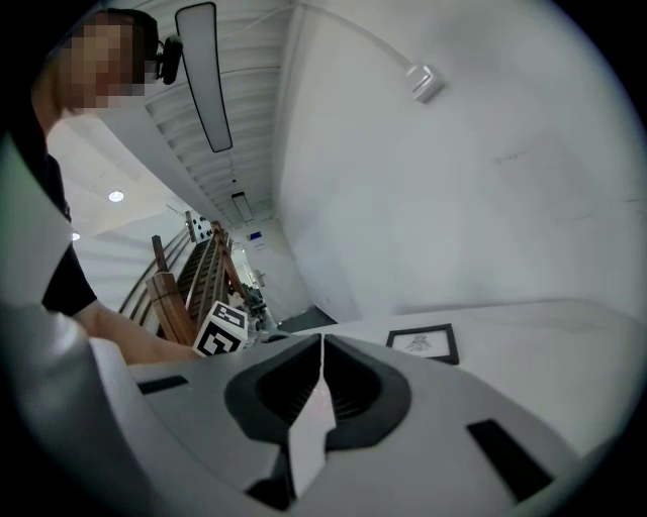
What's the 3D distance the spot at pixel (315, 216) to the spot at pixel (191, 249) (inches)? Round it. Close to 169 in.
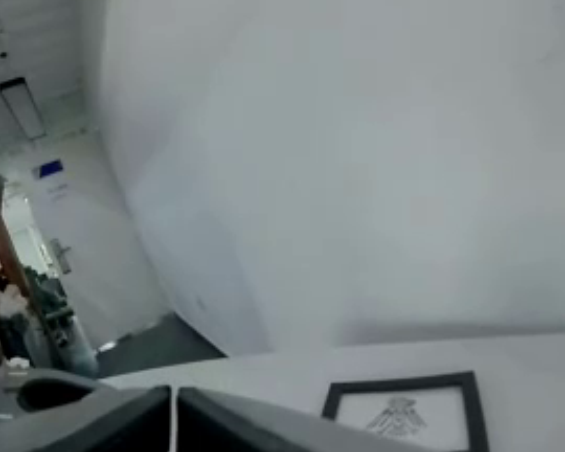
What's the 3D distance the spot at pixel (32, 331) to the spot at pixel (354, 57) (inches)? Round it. Close to 97 in.
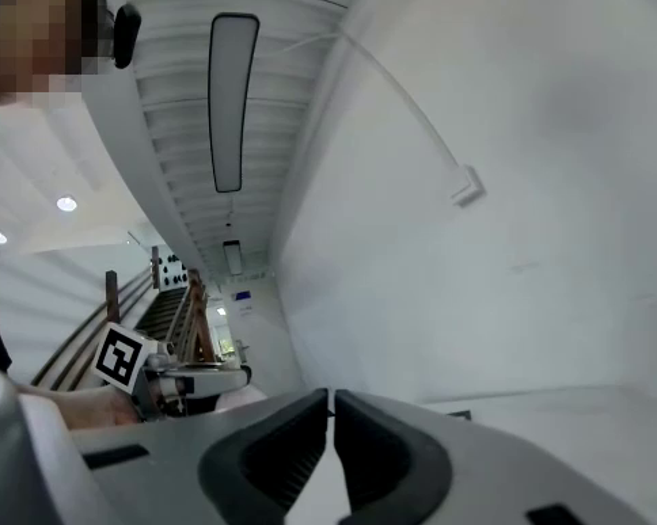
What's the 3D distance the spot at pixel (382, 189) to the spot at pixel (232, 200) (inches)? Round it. Close to 72 in.
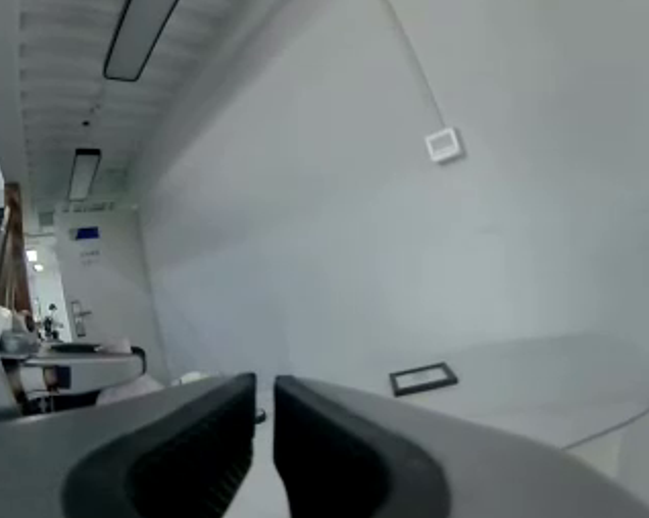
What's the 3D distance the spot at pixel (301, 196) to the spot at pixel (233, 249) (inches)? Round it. Close to 24 in.
